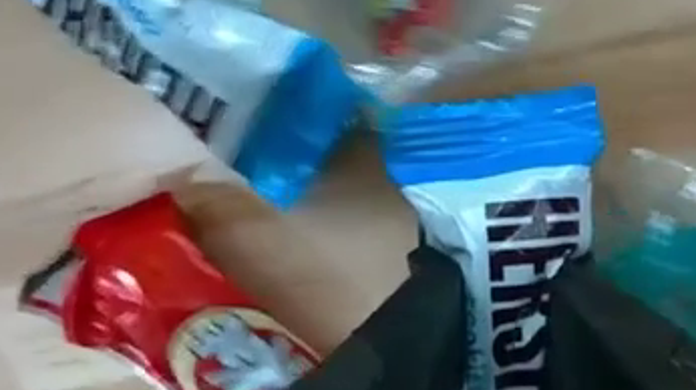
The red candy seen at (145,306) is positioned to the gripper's left.
